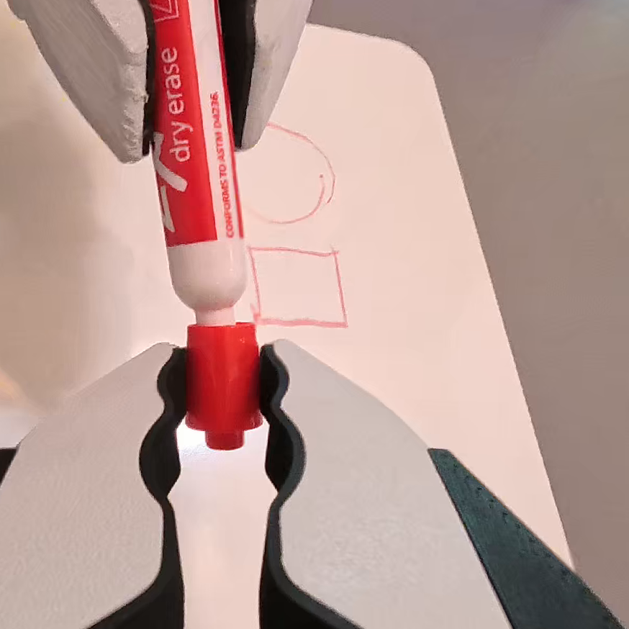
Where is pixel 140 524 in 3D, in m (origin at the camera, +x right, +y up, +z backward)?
(-0.024, -0.029, -0.074)

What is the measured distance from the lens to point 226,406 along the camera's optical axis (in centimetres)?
12.2

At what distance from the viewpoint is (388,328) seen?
262mm

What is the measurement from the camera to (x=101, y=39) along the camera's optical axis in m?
0.10

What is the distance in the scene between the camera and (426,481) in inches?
3.52

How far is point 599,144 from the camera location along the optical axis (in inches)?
15.55

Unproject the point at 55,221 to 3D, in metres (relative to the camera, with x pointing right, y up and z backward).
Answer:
(-0.100, 0.034, -0.213)

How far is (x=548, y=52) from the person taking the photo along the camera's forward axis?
0.41 m

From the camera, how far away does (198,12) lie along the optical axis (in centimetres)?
11.4

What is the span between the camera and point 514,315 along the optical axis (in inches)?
11.86

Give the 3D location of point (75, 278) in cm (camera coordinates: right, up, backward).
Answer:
(-9.0, 1.2, -20.7)

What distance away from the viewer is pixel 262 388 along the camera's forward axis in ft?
0.41
